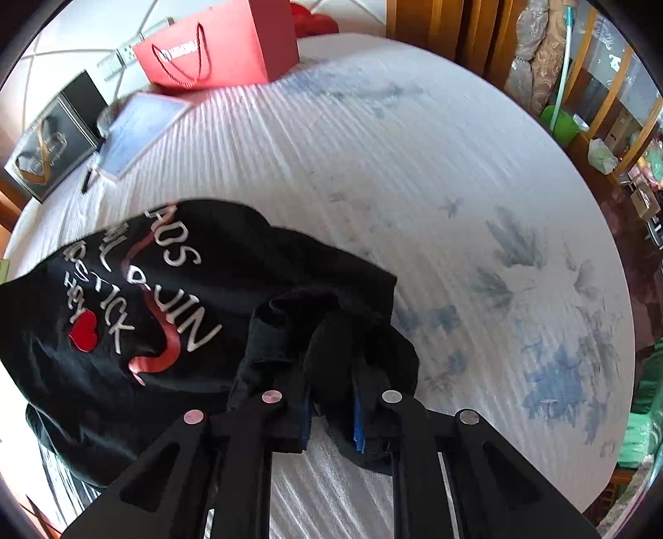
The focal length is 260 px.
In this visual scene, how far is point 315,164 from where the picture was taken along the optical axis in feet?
0.661

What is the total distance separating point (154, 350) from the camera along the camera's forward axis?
0.435ft

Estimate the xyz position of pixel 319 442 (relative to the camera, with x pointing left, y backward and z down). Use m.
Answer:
(0.006, -0.127, 0.094)

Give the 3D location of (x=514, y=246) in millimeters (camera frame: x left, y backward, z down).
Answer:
(-146, -161, -27)

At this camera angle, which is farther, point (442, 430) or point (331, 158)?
point (331, 158)

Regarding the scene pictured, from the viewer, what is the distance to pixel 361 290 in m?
0.138

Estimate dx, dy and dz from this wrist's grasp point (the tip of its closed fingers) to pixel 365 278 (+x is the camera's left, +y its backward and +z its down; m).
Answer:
(-0.018, -0.010, -0.038)

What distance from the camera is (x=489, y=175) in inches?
7.39

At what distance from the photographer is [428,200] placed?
18.0 cm

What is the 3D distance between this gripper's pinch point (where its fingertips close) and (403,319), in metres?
0.050

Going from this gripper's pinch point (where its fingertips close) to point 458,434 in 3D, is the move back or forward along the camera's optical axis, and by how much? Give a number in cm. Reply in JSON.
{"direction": "back", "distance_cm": 7.1}

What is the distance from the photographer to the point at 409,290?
0.156m

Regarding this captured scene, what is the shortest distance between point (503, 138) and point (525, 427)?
0.289m

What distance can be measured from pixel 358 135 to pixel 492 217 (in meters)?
0.142

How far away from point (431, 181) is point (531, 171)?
13.6cm

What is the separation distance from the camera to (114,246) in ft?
0.423

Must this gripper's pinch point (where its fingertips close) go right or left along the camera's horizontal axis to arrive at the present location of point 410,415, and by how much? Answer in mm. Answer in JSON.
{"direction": "right", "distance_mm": 23}

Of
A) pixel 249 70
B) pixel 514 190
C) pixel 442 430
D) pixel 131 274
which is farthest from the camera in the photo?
pixel 249 70

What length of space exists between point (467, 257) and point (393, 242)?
56 mm

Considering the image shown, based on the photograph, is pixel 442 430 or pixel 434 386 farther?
pixel 434 386

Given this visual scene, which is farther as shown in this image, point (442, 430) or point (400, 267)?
point (400, 267)

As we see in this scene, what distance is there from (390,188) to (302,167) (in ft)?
0.250

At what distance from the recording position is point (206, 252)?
139mm

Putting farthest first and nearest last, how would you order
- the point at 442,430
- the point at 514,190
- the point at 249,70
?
the point at 249,70
the point at 514,190
the point at 442,430

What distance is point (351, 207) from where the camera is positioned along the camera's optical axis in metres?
0.182

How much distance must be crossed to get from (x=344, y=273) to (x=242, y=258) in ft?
0.194

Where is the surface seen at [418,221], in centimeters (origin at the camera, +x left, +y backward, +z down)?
(-6.4, -17.4, -4.3)
